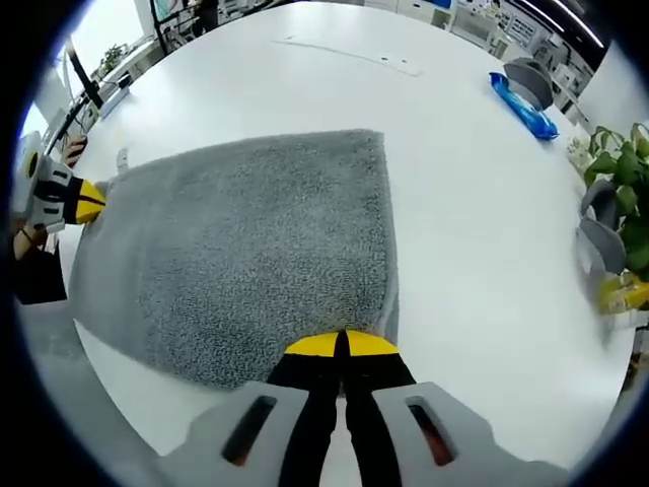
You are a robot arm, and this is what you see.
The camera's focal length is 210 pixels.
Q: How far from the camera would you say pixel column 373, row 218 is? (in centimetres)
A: 13.6 centimeters
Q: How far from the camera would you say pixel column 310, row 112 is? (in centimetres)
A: 18.7 centimeters
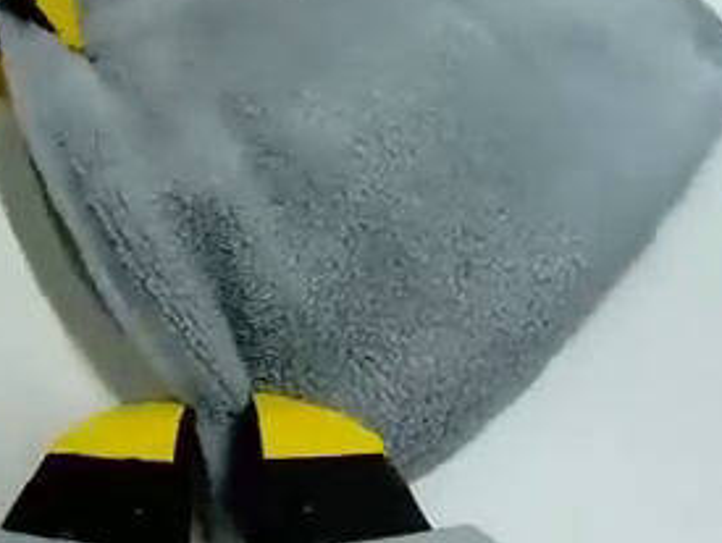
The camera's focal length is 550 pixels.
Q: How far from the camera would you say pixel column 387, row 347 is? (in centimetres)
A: 14.0 centimeters
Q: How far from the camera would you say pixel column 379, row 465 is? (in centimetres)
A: 9.2 centimeters
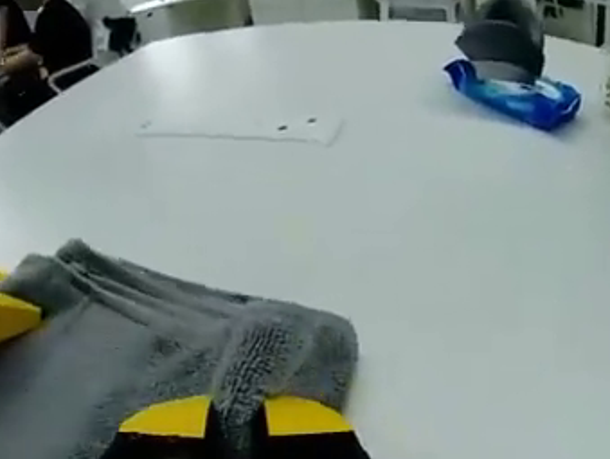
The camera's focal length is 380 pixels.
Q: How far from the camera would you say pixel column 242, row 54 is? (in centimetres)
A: 69.2 centimeters
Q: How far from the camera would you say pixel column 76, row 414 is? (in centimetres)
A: 12.3 centimeters
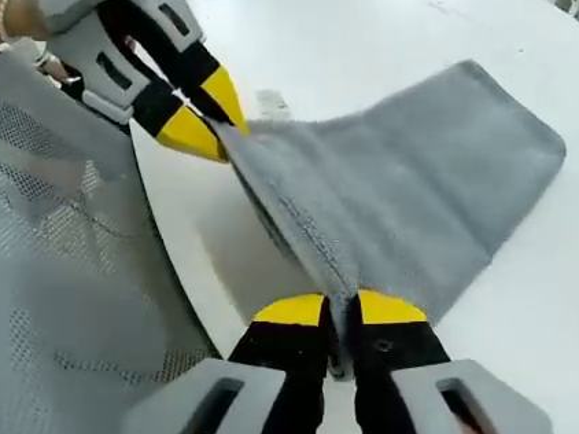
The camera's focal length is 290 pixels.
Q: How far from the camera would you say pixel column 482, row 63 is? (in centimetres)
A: 30.7 centimeters
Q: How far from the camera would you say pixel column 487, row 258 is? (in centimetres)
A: 19.6 centimeters
